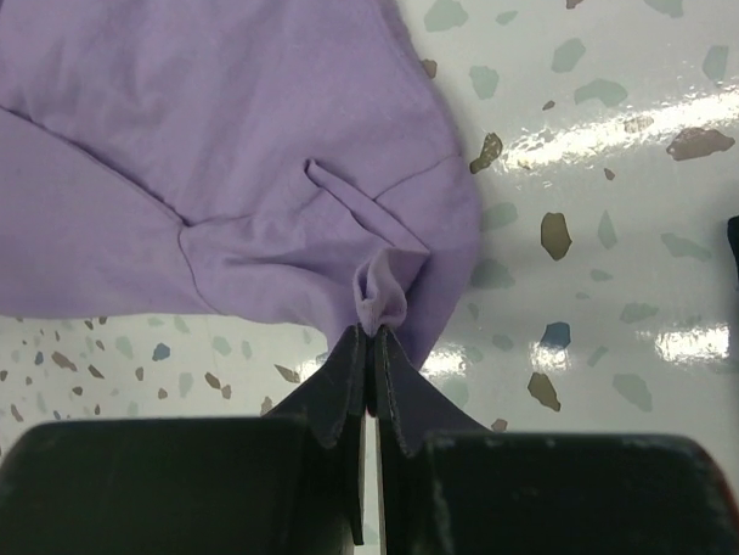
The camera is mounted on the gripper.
pixel x=509, y=44 depth (from camera): 20.4 centimeters
estimated depth of pixel x=421, y=392: 9.2 centimeters
camera-nearest of pixel x=252, y=85 and pixel x=607, y=3: Pixel x=607, y=3
range pixel x=607, y=12 to pixel x=509, y=44: 3.8 centimeters
